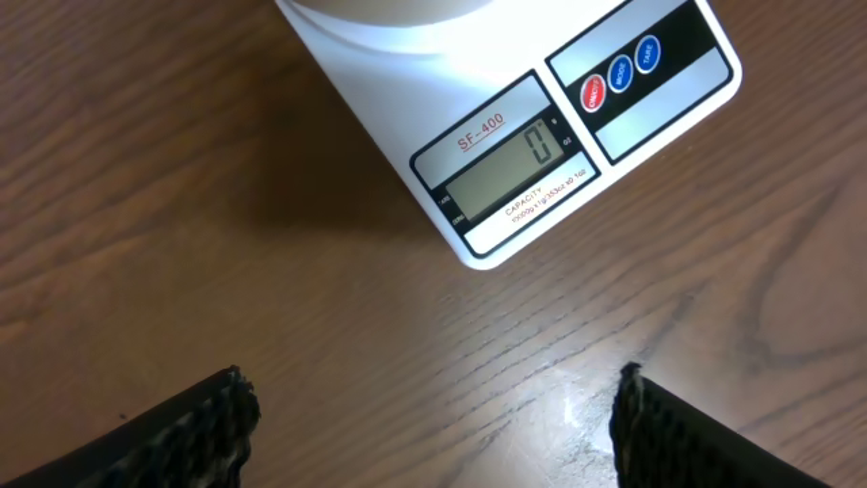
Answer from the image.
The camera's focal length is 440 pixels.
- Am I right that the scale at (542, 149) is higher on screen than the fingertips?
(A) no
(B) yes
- B
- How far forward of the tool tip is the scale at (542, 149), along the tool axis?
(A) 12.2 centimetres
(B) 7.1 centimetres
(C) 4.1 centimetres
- A
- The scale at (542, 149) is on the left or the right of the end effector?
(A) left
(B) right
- B
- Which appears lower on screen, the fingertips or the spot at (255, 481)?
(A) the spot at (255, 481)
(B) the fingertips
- A
